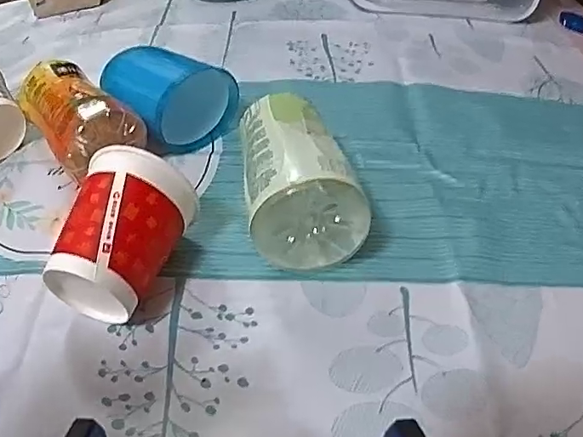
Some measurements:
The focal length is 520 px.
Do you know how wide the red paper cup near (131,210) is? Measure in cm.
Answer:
5.8
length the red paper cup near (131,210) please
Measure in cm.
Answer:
9.6
